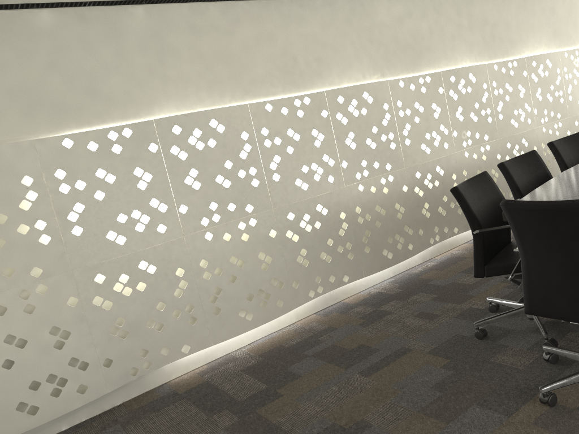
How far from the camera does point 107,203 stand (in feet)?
8.34

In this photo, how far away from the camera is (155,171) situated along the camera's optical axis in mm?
2684

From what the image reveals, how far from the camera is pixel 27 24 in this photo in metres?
2.41

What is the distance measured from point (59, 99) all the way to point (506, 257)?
2.29m

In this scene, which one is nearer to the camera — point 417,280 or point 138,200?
point 138,200

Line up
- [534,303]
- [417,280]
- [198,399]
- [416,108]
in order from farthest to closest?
[416,108] → [417,280] → [198,399] → [534,303]

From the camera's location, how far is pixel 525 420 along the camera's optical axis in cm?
175

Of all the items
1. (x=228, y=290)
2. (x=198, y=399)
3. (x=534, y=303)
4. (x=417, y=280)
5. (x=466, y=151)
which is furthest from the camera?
(x=466, y=151)

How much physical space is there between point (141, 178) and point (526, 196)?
188 cm

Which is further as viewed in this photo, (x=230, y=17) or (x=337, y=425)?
(x=230, y=17)

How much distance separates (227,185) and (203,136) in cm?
33

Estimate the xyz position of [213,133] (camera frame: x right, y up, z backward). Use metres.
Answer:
(-0.43, 0.48, -2.86)

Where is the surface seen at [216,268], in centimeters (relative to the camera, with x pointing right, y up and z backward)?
(-43, -30, -294)

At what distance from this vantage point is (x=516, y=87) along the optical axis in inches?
177

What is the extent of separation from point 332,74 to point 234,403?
2211 millimetres

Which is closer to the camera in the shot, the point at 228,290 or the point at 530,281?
the point at 530,281

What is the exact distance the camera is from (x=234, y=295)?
9.61 feet

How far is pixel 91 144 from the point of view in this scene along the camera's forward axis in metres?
2.56

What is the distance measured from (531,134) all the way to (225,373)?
3.56 m

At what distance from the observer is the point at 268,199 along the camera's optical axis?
3.07 m

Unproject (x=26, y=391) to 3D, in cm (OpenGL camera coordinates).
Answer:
(-122, -81, -233)

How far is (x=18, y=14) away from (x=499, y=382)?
8.90 ft

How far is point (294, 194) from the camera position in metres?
3.16
